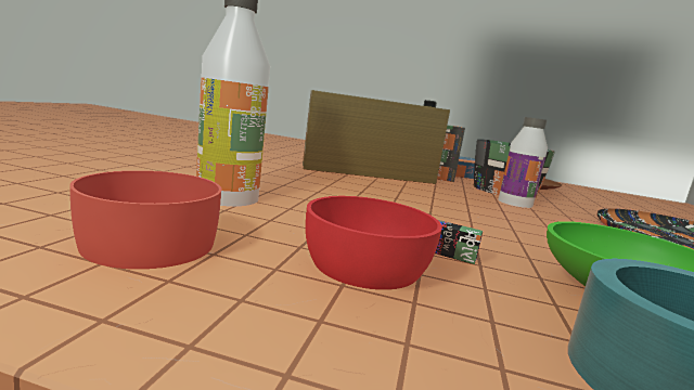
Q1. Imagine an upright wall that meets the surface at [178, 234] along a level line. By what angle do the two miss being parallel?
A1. 4°

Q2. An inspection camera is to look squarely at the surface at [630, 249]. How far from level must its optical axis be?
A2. 33°

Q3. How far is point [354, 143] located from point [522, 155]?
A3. 248 mm

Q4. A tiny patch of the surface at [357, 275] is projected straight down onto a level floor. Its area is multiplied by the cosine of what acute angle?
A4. 68°

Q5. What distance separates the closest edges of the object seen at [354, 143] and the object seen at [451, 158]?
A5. 11 mm

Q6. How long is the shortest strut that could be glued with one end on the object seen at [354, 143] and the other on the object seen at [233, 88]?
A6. 194 mm

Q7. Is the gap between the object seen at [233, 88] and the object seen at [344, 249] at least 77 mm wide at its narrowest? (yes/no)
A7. yes

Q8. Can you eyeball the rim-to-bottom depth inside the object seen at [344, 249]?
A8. 37 mm

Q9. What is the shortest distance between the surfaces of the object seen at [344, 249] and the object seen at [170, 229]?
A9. 60 mm

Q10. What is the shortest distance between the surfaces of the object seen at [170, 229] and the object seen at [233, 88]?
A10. 66 mm

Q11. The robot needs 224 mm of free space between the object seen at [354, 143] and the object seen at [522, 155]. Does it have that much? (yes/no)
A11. no

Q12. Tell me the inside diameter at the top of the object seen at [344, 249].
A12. 91 mm

